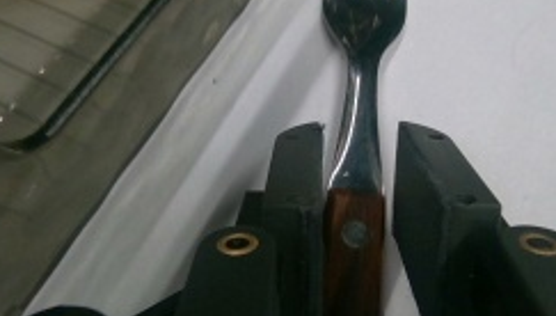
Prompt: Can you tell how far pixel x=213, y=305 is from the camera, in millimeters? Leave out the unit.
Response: 58

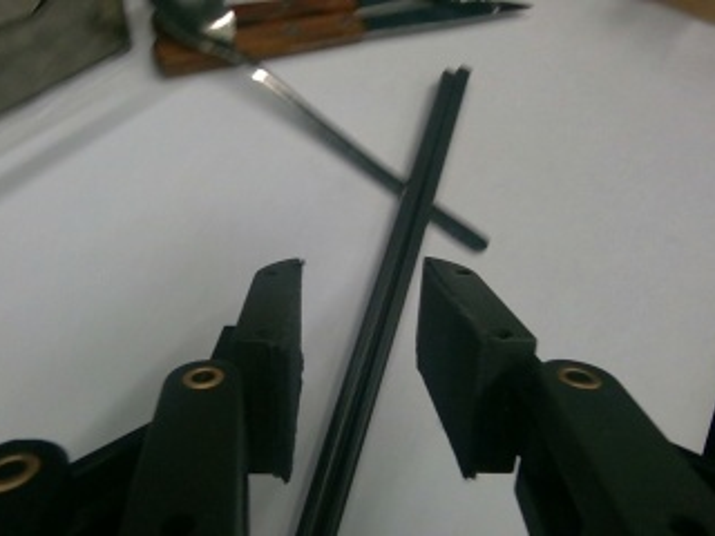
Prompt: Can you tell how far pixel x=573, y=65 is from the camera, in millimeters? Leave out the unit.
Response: 263

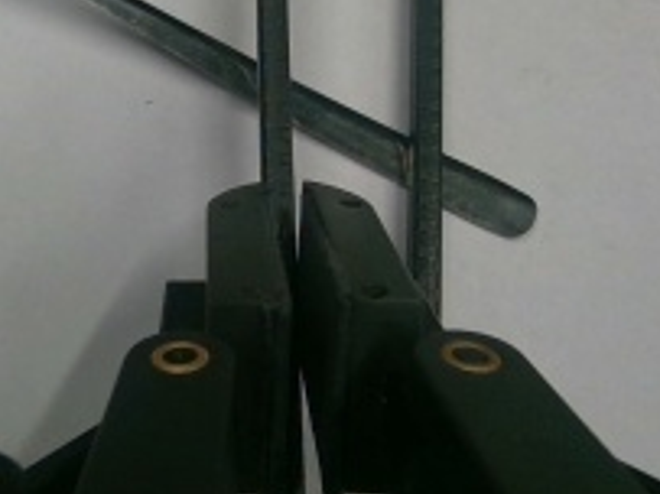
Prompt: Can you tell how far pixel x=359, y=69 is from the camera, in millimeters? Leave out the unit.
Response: 144

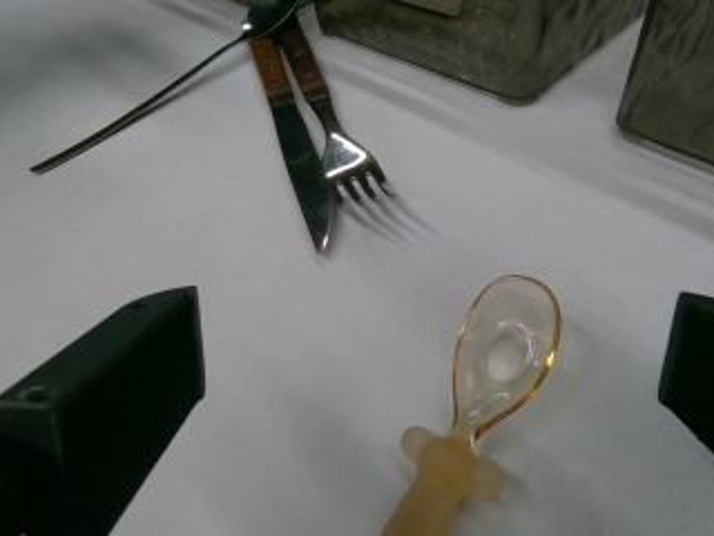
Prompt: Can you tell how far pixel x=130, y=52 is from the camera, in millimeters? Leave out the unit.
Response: 321

